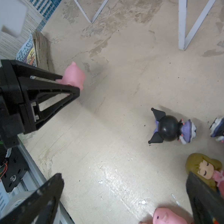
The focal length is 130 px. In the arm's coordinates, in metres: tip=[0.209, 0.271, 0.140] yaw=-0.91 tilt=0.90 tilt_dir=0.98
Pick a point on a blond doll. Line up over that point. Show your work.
Blond doll: pixel (207, 170)
Spot straight below the gripper: (152, 171)
Error right in the image ≈ 0.072 m
Error up in the image ≈ 0.003 m
Image right, in the arm's axes = (cos(yaw), sin(yaw)) = (cos(-0.91), sin(-0.91)) = (0.614, -0.790)
Image up, in the arm's axes = (-sin(yaw), cos(yaw)) = (0.790, 0.614)
Move = error right × image right + error up × image up = 0.072 × (0.614, -0.790) + 0.003 × (0.790, 0.614) = (0.047, -0.055) m
Goal = tip + move = (0.209, 0.271) + (0.047, -0.055) = (0.256, 0.216) m
Distance to move = √(0.047² + (-0.055)²) = 0.072 m
Lined up to begin with (within 0.02 m)? 0.072 ≥ 0.02, so no
